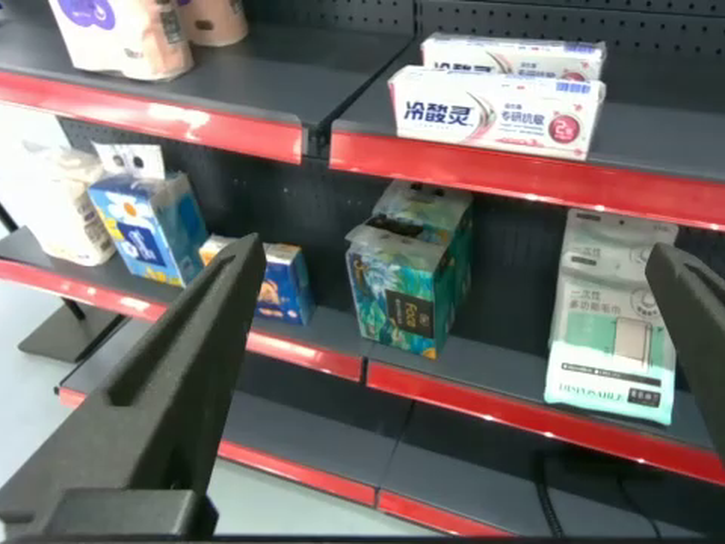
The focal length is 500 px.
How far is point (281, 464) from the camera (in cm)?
101.1
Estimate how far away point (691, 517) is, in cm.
93.7
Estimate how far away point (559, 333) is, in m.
0.723
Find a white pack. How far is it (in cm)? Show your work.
Location: (475, 53)
Edges: (421, 52), (602, 62)
Size in the image = sqrt((602 - 421)**2 + (62 - 52)**2) = 181 px
True size ~ 19.1 cm
Depth = focal length * true size / size in the image = 500 * 19.1 / 181 = 52.8 cm
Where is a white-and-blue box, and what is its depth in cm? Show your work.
Location: (148, 212)
Edges: (135, 178), (177, 285)
Size in the image = sqrt((177 - 135)**2 + (285 - 178)**2) = 115 px
True size ~ 19.3 cm
Depth = focal length * true size / size in the image = 500 * 19.3 / 115 = 83.9 cm
